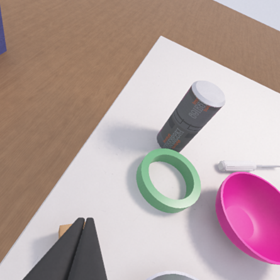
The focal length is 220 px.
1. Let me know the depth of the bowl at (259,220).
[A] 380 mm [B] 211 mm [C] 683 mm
[A]
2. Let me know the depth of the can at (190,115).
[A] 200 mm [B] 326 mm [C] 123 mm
[B]
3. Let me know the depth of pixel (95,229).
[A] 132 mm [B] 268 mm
[A]
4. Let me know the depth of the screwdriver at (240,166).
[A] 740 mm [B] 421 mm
[B]
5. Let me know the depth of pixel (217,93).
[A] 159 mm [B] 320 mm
[B]
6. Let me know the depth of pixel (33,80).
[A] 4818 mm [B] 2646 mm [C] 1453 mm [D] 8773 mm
[C]
